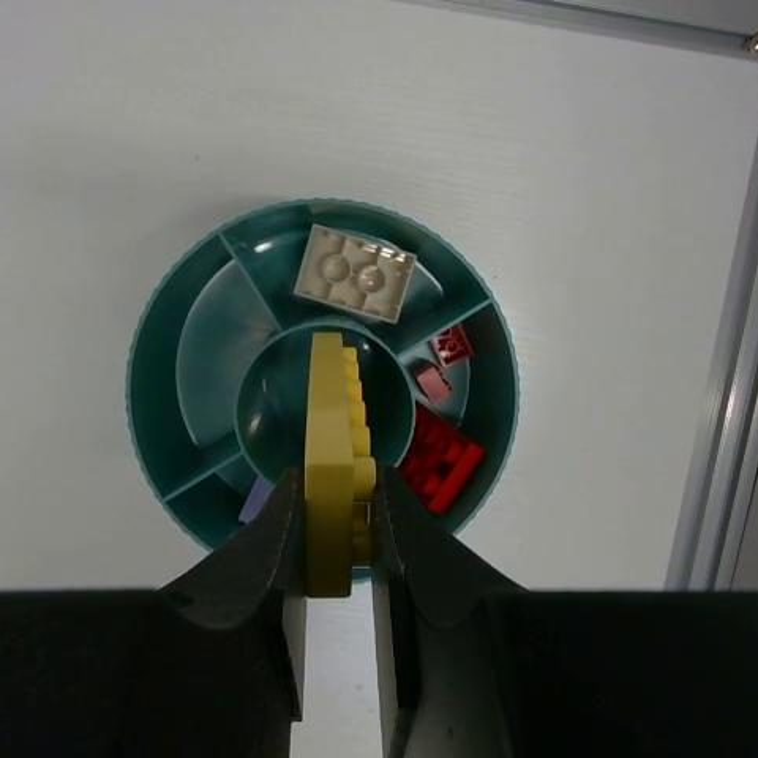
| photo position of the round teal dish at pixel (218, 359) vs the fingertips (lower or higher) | higher |
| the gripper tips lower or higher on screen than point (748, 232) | lower |
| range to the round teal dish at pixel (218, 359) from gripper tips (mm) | 169 |
